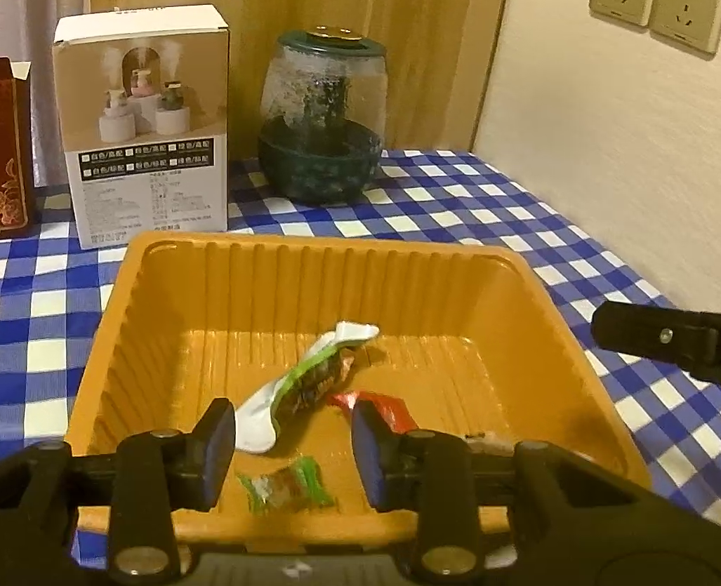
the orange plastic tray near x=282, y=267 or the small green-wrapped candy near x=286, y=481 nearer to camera The small green-wrapped candy
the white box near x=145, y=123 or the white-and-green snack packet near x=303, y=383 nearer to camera The white-and-green snack packet
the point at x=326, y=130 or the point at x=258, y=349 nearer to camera The point at x=258, y=349
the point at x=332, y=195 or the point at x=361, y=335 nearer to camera The point at x=361, y=335
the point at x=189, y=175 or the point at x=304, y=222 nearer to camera The point at x=189, y=175
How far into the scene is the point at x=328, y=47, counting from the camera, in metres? 0.435 metres
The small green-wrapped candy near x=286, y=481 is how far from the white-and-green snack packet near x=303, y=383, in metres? 0.058 metres
